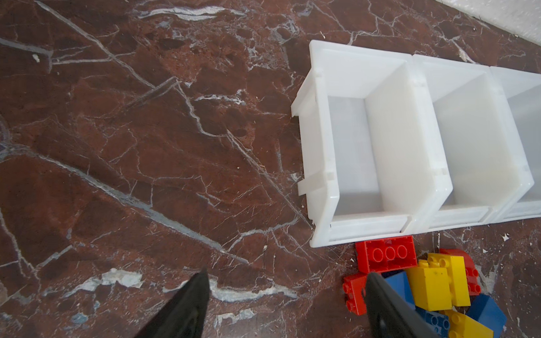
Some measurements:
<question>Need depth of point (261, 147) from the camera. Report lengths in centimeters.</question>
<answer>Approximately 25.5 centimeters.</answer>
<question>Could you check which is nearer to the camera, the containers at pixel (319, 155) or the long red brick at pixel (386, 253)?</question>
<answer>Pretty sure it's the containers.</answer>
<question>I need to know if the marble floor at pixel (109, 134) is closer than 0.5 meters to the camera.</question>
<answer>yes</answer>
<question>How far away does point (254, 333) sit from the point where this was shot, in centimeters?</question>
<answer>That's 21.7 centimeters.</answer>
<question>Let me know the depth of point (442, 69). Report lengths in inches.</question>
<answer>The depth is 9.4 inches.</answer>
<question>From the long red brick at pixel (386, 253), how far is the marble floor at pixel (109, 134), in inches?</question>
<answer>Straight line: 12.4 inches.</answer>
